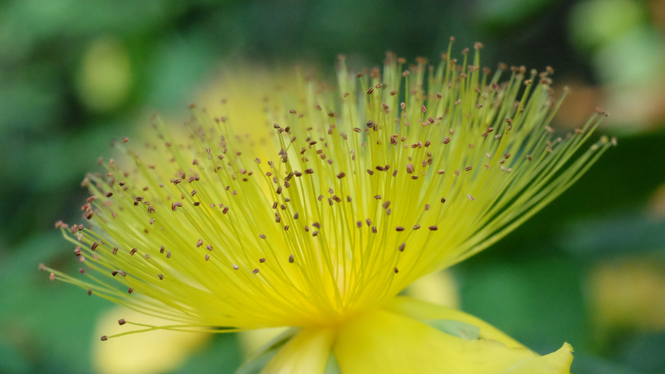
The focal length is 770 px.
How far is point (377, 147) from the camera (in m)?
0.054
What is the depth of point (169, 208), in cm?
5.8
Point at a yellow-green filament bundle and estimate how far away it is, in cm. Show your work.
Position in the image: (327, 196)
Edge pixels: (52, 272), (602, 116)
Size in pixels = sqrt((602 - 52)^2 + (272 - 116)^2) = 572 px
Physical size: about 4.2 cm
Depth = focal length * physical size / size in pixels = 770 * 4.2 / 572 = 5.7 cm
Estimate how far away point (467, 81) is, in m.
0.057
